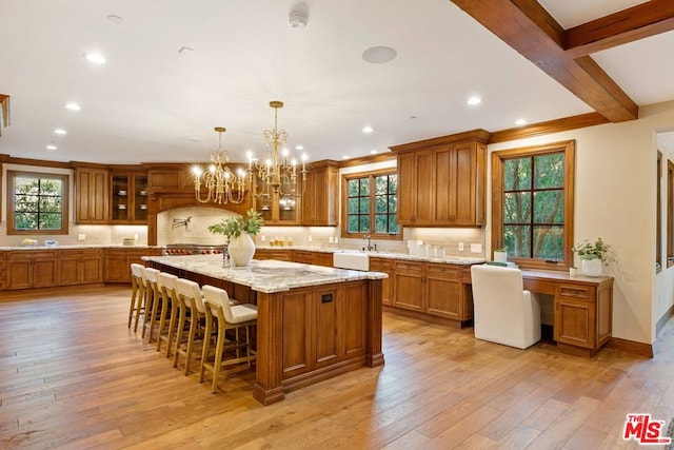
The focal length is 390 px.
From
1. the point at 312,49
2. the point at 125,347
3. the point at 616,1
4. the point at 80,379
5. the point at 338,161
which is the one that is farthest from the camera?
the point at 338,161

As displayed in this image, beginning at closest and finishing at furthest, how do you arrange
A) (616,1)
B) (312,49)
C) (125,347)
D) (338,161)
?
(616,1)
(312,49)
(125,347)
(338,161)

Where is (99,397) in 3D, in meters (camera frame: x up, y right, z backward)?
(-1.36, -1.87, -3.04)

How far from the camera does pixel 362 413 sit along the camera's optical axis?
281 cm

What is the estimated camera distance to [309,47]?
286 cm

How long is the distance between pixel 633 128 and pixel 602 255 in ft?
4.71

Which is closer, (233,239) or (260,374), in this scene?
(260,374)

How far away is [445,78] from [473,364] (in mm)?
2728

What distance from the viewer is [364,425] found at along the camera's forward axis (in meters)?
2.66

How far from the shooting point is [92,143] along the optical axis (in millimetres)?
6324

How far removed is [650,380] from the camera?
11.2ft

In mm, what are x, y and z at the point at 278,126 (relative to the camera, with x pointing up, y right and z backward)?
(1309, -781, -5168)

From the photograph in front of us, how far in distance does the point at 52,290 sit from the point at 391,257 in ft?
22.1

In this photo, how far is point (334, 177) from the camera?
25.8 ft

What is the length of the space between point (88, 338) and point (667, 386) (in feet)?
19.3

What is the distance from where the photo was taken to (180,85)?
366cm

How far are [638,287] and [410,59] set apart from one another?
3.53 metres

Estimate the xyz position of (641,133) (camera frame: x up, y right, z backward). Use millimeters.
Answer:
(986, 3281, -4160)

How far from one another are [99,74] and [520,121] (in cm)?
461

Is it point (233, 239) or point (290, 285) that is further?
point (233, 239)

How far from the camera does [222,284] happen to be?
479cm

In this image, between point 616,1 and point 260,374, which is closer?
point 616,1

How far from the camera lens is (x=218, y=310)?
127 inches
